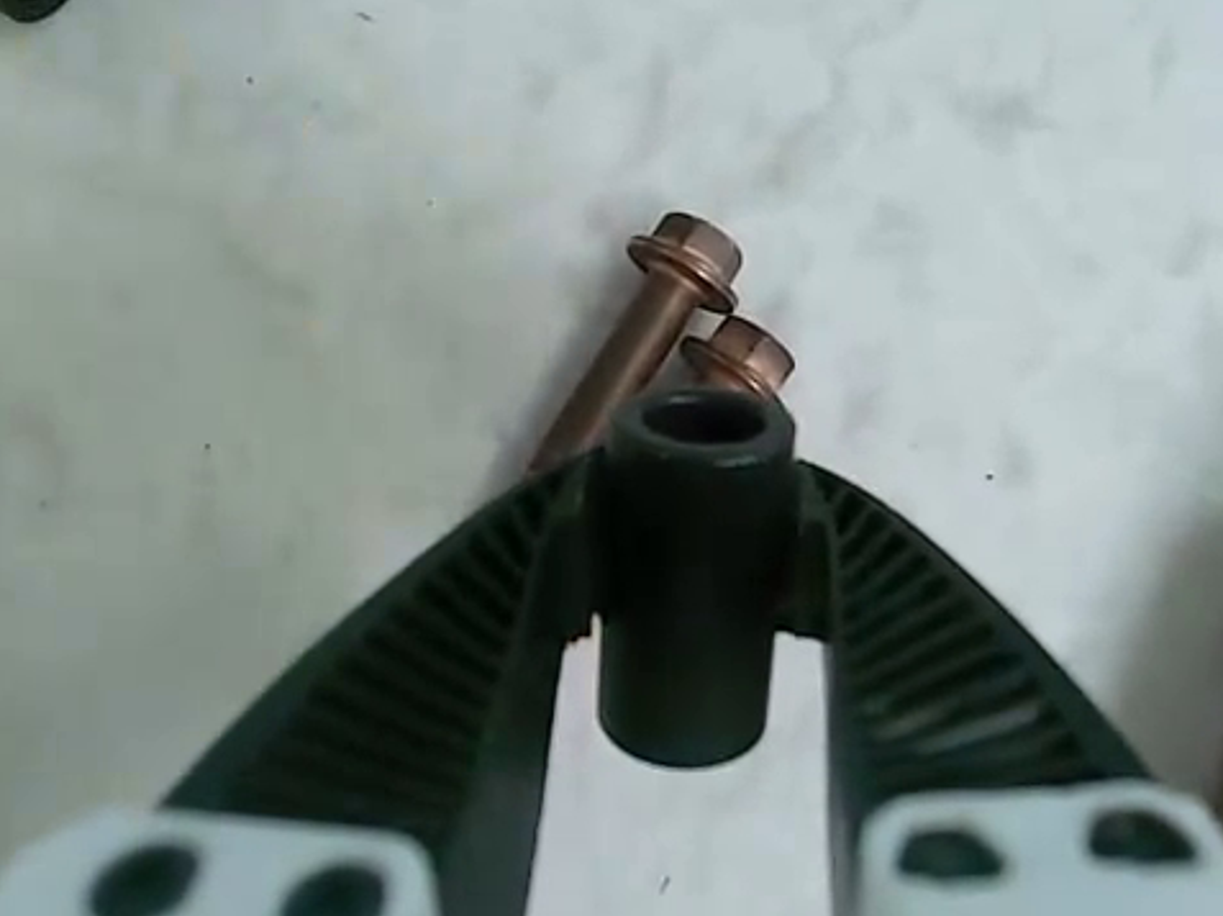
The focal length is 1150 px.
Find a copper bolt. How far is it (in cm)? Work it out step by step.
Pixel: (744, 357)
Edge pixels: (693, 336), (785, 382)
Apparent size = sqrt((785 - 693)^2 + (382 - 336)^2) = 103 px
Physical size ≈ 1.7 cm
Distance from the camera = focal length * physical size / apparent size = 1150 * 1.7 / 103 = 19.0 cm
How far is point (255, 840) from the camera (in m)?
0.074
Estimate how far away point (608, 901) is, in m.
0.175
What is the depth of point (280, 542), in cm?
17.9
